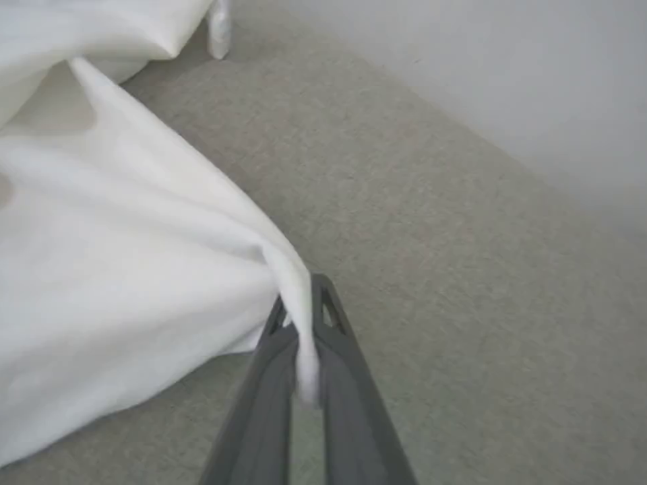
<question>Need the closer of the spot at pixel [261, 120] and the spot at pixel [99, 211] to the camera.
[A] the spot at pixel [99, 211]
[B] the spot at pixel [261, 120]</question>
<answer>[A] the spot at pixel [99, 211]</answer>
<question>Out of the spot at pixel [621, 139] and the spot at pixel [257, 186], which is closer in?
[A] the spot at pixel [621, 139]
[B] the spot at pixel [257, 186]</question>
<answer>[B] the spot at pixel [257, 186]</answer>
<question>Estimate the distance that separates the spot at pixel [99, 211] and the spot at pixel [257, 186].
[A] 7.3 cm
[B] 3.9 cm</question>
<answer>[A] 7.3 cm</answer>
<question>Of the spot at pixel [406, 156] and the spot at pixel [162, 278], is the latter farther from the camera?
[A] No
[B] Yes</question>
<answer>[A] No</answer>
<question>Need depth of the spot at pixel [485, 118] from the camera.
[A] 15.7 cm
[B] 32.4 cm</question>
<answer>[B] 32.4 cm</answer>
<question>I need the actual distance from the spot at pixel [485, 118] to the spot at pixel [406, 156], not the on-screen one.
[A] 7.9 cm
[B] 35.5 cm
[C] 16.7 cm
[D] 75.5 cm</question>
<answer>[C] 16.7 cm</answer>
